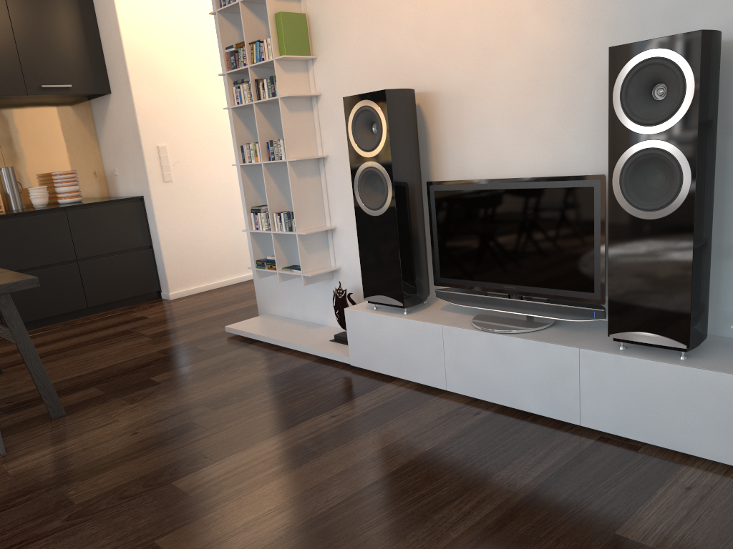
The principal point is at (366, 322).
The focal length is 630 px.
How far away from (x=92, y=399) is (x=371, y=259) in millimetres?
1604

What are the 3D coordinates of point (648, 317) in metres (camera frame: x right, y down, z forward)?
(0.94, -0.02, 2.10)

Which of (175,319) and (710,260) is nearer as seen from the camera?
(710,260)

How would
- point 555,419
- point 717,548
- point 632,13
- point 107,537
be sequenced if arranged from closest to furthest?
point 717,548
point 107,537
point 632,13
point 555,419

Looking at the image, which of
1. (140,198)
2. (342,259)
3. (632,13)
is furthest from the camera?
(140,198)

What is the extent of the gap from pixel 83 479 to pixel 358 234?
5.19ft

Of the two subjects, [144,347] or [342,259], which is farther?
[144,347]

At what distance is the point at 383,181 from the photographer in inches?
111

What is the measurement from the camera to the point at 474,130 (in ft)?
9.15

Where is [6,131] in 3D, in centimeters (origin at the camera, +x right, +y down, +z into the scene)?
(-294, -156, 517)

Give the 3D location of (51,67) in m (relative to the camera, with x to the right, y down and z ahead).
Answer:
(-2.44, -1.98, 4.91)

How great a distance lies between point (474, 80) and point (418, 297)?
985mm

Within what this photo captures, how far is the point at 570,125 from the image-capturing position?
247cm

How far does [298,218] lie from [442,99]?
1.07 meters

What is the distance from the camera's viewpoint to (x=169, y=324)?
4.61 metres

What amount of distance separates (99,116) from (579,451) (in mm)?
5035

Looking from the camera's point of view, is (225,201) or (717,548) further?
(225,201)

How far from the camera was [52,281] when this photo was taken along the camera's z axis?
4901 mm

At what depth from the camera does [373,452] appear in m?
2.38

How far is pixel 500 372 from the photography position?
258 centimetres

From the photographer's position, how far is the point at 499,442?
236cm

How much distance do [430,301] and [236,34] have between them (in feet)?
6.39

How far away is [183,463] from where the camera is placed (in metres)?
2.45
